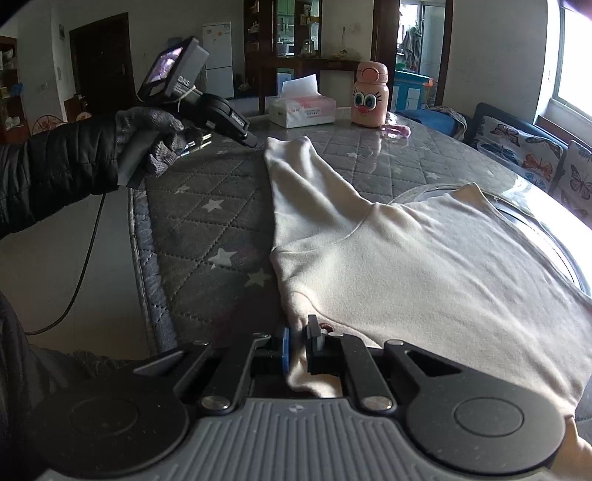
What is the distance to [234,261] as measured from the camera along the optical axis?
23.3 centimetres

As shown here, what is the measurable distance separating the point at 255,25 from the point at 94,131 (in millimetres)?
4919

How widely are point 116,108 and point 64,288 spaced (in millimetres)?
4034

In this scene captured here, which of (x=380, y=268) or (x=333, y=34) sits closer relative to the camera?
(x=380, y=268)

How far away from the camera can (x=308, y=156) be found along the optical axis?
373mm

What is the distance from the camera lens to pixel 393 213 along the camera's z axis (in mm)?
264

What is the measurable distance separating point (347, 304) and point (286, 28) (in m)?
4.732

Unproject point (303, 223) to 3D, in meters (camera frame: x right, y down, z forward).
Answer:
(0.007, -0.032, 0.260)

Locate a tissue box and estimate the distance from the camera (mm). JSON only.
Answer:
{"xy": [302, 111], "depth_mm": 501}

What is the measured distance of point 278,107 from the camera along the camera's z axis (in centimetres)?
50.7

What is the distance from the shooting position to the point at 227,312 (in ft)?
0.636

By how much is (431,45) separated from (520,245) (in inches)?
173.78

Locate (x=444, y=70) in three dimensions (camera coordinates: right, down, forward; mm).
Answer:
(1182, -1489, 1582)

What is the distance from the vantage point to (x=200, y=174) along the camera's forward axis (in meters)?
0.361

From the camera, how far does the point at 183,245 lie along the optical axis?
9.75 inches

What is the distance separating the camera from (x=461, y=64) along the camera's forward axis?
4.649ft

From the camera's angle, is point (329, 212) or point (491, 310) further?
point (329, 212)

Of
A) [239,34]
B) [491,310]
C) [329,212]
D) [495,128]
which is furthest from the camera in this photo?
[239,34]
